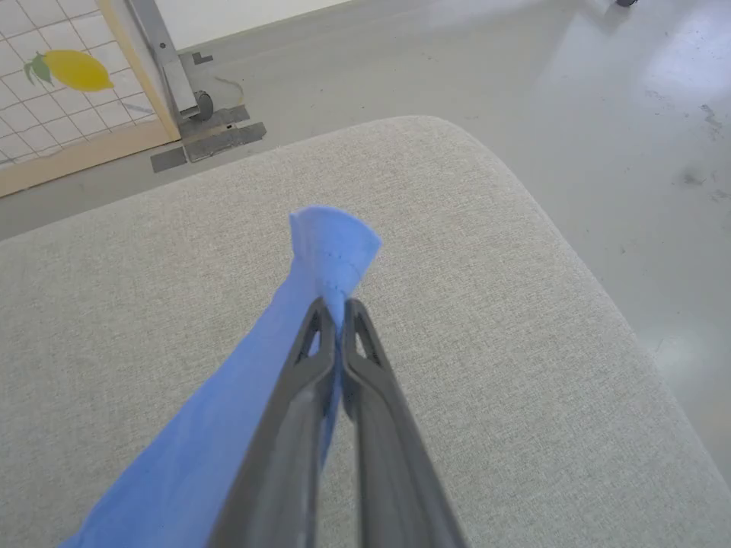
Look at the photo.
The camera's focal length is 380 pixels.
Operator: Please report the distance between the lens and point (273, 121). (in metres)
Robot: About 0.885 m.
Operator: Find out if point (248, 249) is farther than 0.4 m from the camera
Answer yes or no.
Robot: No.
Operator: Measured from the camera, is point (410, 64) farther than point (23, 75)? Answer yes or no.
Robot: Yes.
